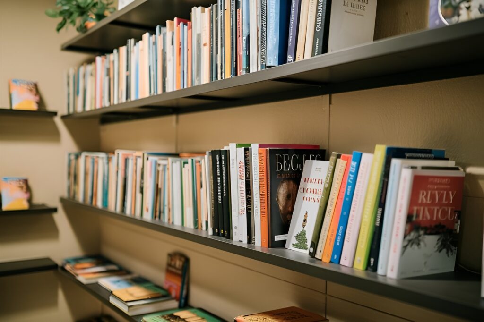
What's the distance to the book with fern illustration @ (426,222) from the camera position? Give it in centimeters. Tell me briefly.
Looks like 119 cm.
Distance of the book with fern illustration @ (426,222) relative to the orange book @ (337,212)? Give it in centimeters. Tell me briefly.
About 18 cm apart.
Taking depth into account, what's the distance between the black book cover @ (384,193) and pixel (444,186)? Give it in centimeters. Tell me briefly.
Somewhere around 11 cm.
